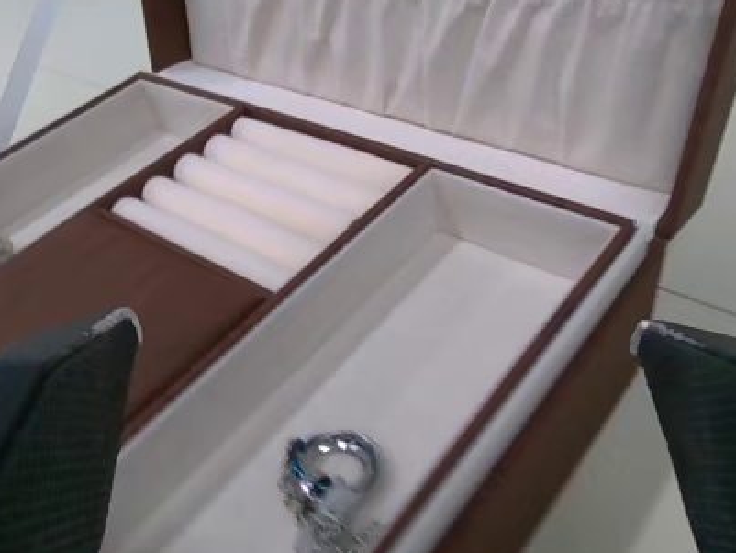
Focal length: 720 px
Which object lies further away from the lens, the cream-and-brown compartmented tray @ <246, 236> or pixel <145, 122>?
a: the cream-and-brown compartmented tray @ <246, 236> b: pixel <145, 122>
b
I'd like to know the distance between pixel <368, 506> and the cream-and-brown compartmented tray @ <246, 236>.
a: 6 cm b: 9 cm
b
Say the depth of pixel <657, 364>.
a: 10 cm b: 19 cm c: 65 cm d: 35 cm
a
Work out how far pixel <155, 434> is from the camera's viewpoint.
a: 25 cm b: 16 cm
b
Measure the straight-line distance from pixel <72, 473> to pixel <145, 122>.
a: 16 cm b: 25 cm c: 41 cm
b
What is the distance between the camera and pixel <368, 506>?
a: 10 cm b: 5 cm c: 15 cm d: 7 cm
c
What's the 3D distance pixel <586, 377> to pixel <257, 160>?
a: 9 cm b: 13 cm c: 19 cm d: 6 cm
b
